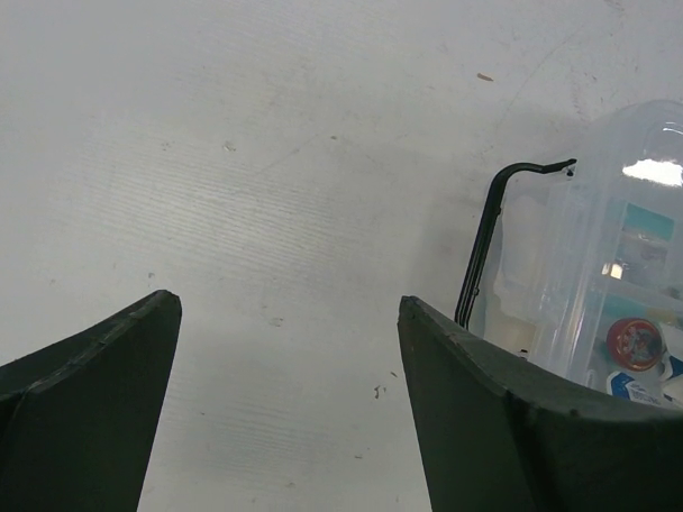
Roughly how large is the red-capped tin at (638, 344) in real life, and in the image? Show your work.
Physical size ≈ 2.6 cm
Endpoints: (607, 344), (662, 344)
Size in pixels = 662 − 607 = 55 px
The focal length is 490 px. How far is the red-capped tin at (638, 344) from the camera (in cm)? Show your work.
Distance = focal length × physical size ÷ size in pixels = 490 × 2.6 ÷ 55 = 23.2 cm
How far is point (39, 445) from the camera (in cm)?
7.3
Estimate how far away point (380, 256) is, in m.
0.333
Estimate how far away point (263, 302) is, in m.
0.319
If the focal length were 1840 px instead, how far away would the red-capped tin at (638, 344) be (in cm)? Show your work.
Distance = focal length × physical size ÷ size in pixels = 1840 × 2.6 ÷ 55 = 87.0 cm
